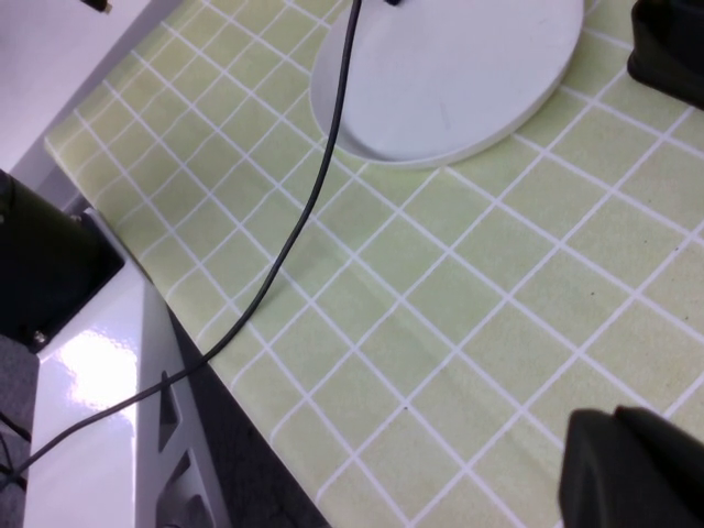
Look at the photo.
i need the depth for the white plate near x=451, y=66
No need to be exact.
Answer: Approx. 45 cm.
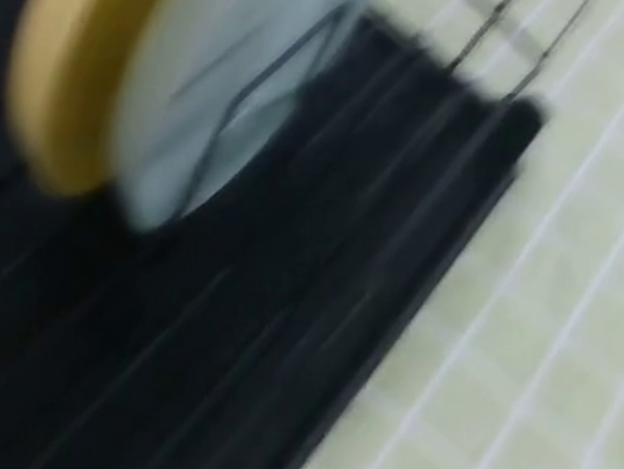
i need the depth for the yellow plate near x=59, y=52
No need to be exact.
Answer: Approx. 33 cm.
